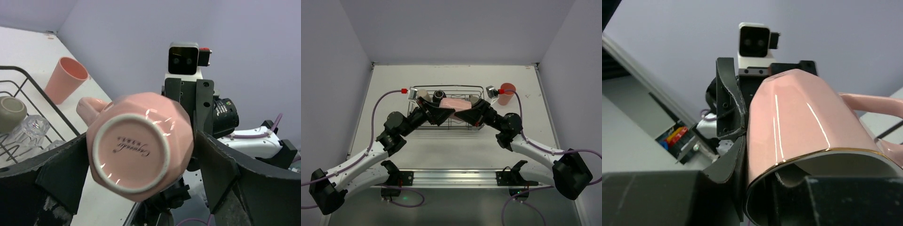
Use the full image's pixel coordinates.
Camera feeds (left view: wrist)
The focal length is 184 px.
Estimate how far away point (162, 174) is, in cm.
11.4
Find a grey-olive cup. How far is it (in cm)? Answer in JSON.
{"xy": [10, 110], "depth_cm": 35.6}
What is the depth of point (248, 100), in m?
0.684
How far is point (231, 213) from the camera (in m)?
0.079
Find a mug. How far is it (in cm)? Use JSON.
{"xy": [141, 146], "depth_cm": 12.0}
